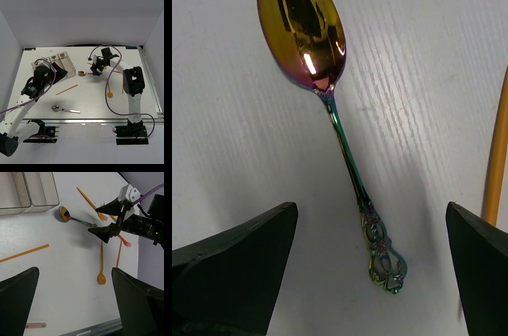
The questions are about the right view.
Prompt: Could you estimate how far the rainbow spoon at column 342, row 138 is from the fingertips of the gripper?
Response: ~52 mm

